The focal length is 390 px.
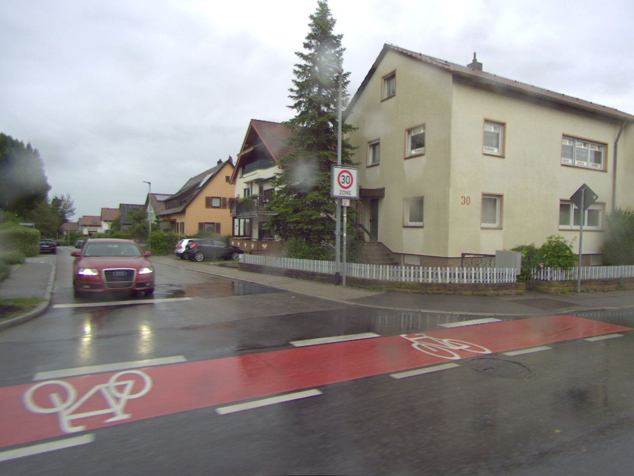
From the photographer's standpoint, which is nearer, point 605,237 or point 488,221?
point 488,221

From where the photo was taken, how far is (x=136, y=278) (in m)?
9.66

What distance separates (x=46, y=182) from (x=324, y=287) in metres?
54.0

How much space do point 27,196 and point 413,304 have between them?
5737 centimetres

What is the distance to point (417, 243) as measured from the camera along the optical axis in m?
15.9

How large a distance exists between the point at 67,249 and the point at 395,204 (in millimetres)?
12322

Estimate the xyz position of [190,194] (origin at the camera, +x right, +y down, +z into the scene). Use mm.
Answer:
(-12955, -4298, 39797)

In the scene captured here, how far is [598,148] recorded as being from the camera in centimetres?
1955

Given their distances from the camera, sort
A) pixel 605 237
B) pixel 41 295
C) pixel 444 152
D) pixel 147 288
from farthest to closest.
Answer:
pixel 605 237 → pixel 444 152 → pixel 147 288 → pixel 41 295

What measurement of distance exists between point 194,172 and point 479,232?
4456 centimetres

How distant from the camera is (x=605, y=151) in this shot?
19575mm

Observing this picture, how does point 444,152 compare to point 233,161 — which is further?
point 233,161

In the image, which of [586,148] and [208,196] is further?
[208,196]

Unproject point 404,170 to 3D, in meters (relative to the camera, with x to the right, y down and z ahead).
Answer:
(3.72, -2.76, 16.65)

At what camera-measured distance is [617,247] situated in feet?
60.7

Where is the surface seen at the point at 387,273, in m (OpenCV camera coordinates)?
(2.02, 0.99, 11.20)

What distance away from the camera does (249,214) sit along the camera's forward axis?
105 ft

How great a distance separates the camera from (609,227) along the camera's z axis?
61.4ft

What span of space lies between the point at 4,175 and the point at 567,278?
185 feet

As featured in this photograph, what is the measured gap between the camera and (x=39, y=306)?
23.8ft

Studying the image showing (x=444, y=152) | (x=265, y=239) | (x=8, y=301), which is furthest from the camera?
(x=265, y=239)

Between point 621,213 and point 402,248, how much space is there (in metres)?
10.9

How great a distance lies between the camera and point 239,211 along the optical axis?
29.1 m
